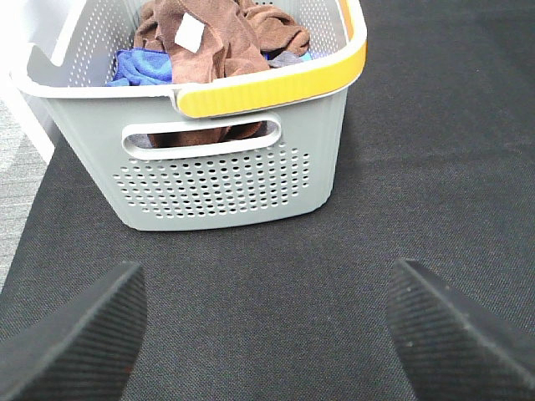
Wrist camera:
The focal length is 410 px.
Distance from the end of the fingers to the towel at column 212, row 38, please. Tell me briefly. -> About 15.5 inches straight-line.
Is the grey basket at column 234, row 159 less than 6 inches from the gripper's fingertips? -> no
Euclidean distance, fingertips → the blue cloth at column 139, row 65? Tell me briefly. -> approx 16.8 inches
